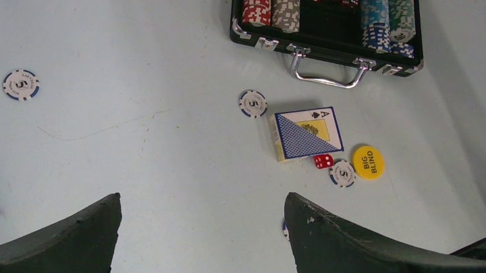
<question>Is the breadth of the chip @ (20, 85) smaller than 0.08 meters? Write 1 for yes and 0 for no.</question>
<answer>1</answer>
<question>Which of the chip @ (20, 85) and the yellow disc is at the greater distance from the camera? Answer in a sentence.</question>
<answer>Out of the chip @ (20, 85) and the yellow disc, the one further from the camera is the yellow disc.</answer>
